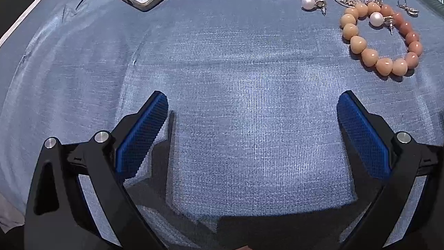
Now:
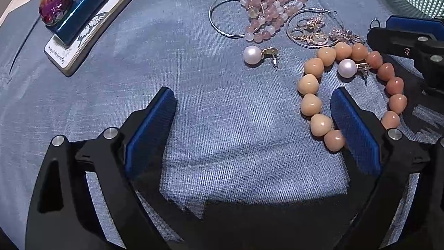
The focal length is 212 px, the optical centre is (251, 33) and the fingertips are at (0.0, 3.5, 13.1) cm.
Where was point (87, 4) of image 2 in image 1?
out of view
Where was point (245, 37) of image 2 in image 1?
out of view
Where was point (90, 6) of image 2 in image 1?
out of view
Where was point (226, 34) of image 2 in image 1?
out of view
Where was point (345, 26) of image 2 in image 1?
out of view
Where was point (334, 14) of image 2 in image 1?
out of view
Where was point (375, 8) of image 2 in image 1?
out of view
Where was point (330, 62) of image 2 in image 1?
[363, 14]
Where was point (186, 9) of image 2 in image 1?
out of view
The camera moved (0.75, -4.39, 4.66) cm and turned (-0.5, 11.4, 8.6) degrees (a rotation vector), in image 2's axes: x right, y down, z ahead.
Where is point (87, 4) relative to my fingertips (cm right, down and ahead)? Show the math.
Match in image 1: out of view, so can't triangulate
Depth ~ 16.2 cm
Right of the camera ~ -16.3 cm
Down from the camera ~ -2.9 cm
From the fingertips = (right, down, depth) - fingertips = (-16.3, -2.9, 16.2) - (0.0, 3.5, 13.1) = (-16.3, -6.4, 3.1) cm
If I closed now, would that point be between the fingertips? no
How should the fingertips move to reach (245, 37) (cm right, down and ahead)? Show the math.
Match in image 1: out of view, so can't triangulate
Depth ~ 14.9 cm
Right of the camera = (x - centre x) * depth / focal length = (245 - 251) * 14.9 / 212 = -0.4 cm
Down from the camera = (y - centre y) * depth / focal length = (37 - 33) * 14.9 / 212 = 0.3 cm
From the fingertips = (right, down, depth) - fingertips = (-0.4, 0.3, 14.9) - (0.0, 3.5, 13.1) = (-0.4, -3.2, 1.8) cm
If I closed now, would that point be between the fingertips? no
